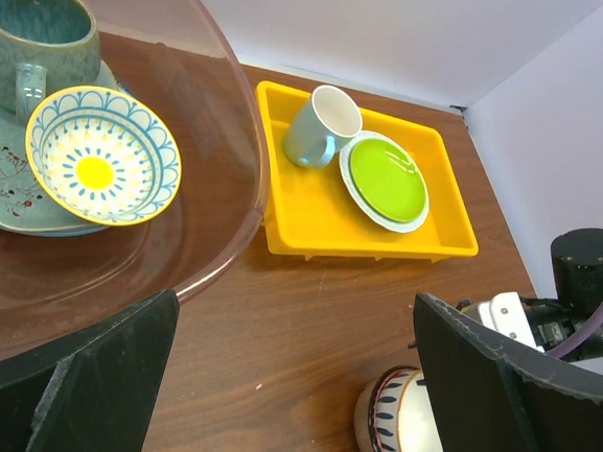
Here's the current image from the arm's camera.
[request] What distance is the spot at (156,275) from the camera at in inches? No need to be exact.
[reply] approximately 17 in
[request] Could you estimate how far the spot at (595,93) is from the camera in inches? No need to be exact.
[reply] approximately 30 in
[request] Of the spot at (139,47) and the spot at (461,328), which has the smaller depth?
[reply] the spot at (461,328)
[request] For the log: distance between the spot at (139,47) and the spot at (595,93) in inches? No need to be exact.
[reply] approximately 32 in
